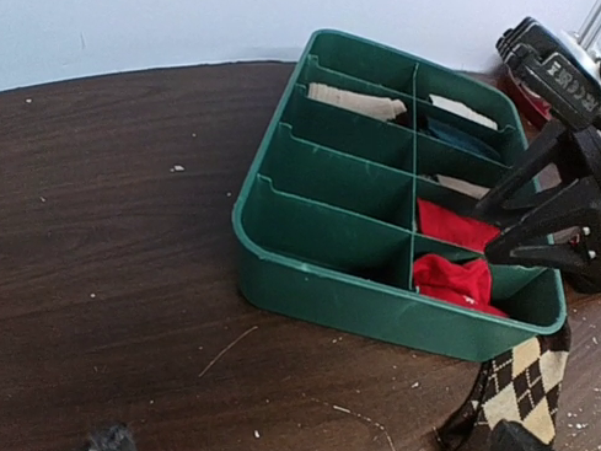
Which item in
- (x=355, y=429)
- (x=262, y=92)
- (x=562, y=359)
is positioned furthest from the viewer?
(x=262, y=92)

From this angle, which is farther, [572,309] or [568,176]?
[572,309]

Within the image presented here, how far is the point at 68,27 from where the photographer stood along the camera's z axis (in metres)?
0.383

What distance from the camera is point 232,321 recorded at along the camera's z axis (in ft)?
0.943

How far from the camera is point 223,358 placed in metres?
0.270

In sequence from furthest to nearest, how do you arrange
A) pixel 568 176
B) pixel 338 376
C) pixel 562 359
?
pixel 562 359 → pixel 338 376 → pixel 568 176

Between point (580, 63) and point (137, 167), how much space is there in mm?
345

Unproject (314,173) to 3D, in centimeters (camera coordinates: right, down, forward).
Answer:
(1.1, -4.2, 33.5)

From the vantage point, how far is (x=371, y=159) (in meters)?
0.380

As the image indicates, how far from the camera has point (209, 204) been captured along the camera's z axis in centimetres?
34.7

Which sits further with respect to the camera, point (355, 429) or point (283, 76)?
point (283, 76)

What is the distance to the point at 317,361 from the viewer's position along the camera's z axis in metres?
0.282

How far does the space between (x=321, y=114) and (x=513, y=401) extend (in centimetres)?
29.4

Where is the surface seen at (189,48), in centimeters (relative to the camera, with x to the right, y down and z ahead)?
(-13.7, -21.9, 46.9)

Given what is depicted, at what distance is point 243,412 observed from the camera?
250 millimetres

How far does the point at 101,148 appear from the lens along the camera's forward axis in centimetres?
36.3

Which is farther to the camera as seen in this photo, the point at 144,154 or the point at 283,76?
the point at 283,76

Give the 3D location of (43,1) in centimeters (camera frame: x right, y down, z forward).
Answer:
(-27.9, -24.4, 34.6)

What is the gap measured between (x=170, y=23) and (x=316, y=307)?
37.4cm

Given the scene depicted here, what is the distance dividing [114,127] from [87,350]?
9.11 inches

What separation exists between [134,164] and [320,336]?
0.226 m

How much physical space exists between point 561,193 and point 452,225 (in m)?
0.132

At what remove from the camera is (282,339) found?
11.29 inches
